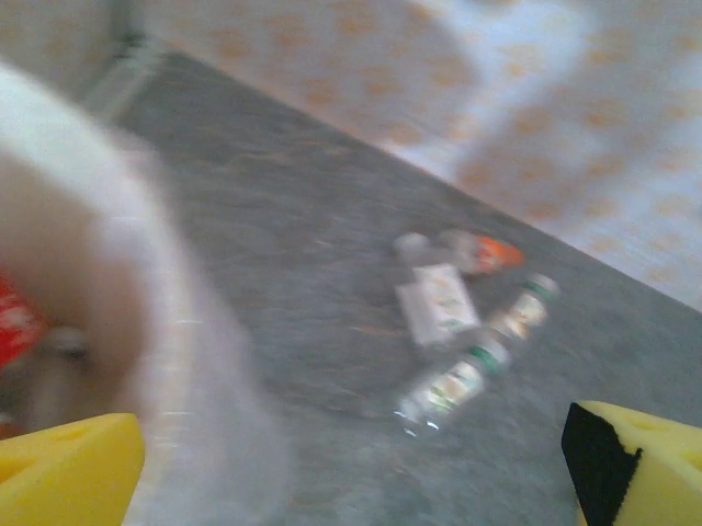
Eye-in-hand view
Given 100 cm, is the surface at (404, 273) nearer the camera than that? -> yep
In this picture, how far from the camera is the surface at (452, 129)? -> 65.3 cm
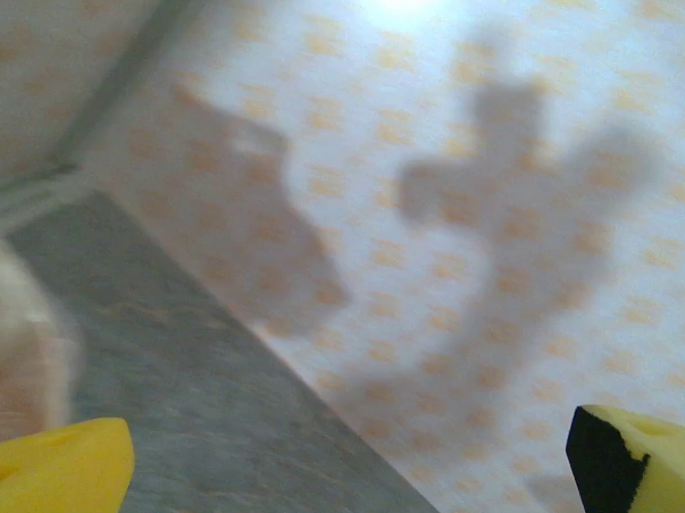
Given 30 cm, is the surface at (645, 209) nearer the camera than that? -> nope
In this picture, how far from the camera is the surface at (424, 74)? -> 55.3 cm
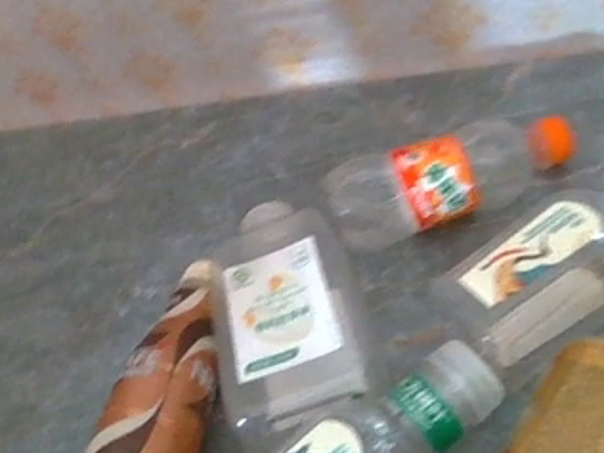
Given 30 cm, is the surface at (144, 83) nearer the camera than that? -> nope
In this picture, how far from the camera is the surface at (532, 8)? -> 55.3 cm
